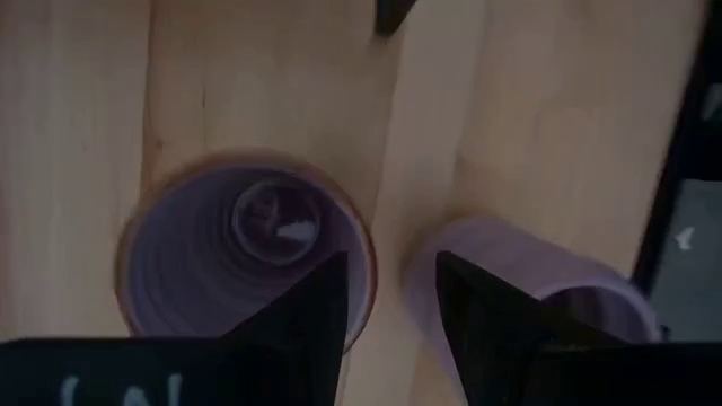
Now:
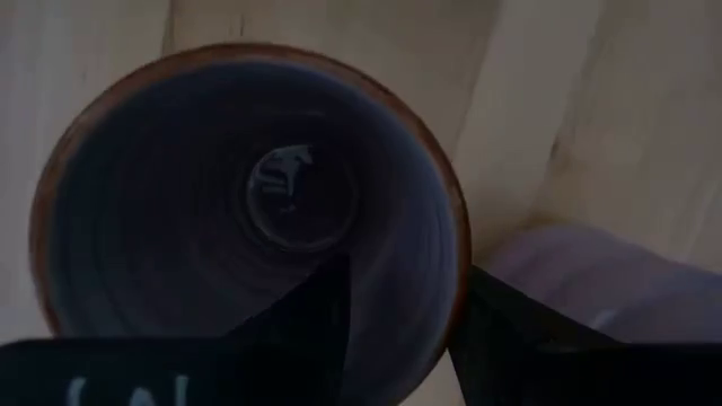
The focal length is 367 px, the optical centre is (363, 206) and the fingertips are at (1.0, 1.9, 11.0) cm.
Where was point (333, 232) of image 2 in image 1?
[304, 248]
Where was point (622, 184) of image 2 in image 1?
[515, 180]
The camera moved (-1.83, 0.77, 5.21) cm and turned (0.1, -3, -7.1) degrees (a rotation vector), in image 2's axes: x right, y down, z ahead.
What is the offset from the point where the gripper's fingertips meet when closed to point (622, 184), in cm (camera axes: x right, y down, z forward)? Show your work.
In image 1: (515, 180)
Lens distortion: small
With the camera's turn undone = (515, 180) rotated by (-0.1, 3, 7.1) degrees = (540, 201)
Parallax in x = 540 - 622 = -82 px
Pixels from centre = 540 - 363 = 177 px
Depth = (focal length × move right - pixels from centre × move ahead) / parallax = (367 × (-1.83) - 177 × 5.21) / (-82) = (-671.61 - 922.17) / (-82) = -1593.78 / (-82) = 19.4 cm
Right of the camera ≈ 13.9 cm
Down from the camera ≈ -1.2 cm
From the fingertips = (right, down, depth) - fingertips = (13.9, -1.2, 19.4) - (1.0, 1.9, 11.0) = (12.9, -3.1, 8.4) cm
Would the fingertips close on that exact spot? no
